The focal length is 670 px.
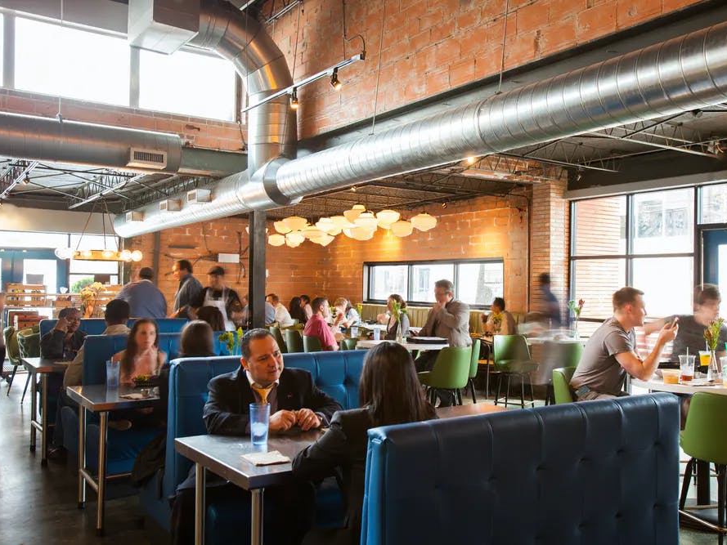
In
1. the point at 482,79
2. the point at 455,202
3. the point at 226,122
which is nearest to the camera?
the point at 482,79

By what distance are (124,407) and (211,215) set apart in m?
5.54

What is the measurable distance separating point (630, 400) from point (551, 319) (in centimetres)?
598

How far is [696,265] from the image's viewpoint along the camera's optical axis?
9042mm

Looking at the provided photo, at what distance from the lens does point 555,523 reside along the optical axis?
2.12 metres

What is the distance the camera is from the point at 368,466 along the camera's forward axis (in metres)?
1.86

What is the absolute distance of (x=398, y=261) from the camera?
1449cm

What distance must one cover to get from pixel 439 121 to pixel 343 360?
2065 mm

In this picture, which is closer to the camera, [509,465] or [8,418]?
[509,465]

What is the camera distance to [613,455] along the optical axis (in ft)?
7.46

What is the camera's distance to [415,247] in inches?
552

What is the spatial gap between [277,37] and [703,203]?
19.9 ft

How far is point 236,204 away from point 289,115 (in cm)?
125

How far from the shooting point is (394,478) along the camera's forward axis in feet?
5.90

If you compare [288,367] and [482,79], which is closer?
[288,367]

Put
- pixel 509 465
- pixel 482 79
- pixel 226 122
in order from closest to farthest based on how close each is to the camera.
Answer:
pixel 509 465, pixel 482 79, pixel 226 122

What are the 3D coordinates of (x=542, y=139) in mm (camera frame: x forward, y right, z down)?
(4414, 1191, -886)

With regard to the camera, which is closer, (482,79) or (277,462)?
(277,462)

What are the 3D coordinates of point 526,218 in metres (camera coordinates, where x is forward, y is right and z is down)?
(11.20, 2.74, -0.91)

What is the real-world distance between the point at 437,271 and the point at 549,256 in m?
3.45

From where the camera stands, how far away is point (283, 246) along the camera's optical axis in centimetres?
1652

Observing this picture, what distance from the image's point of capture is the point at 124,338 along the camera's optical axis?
16.0 ft

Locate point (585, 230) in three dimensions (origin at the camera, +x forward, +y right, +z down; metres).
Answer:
(10.59, 3.55, -0.67)
